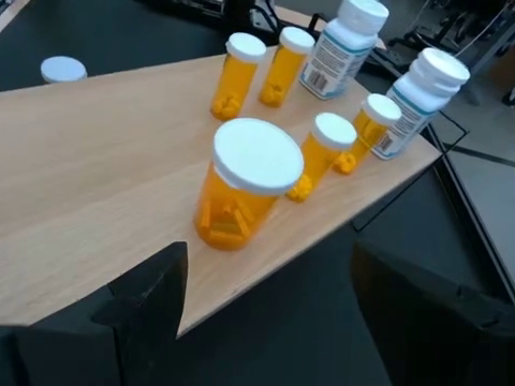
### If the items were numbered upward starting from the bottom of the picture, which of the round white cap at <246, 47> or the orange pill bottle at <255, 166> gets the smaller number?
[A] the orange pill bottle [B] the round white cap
A

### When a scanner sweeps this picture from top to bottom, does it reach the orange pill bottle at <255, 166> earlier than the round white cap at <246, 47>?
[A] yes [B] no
B

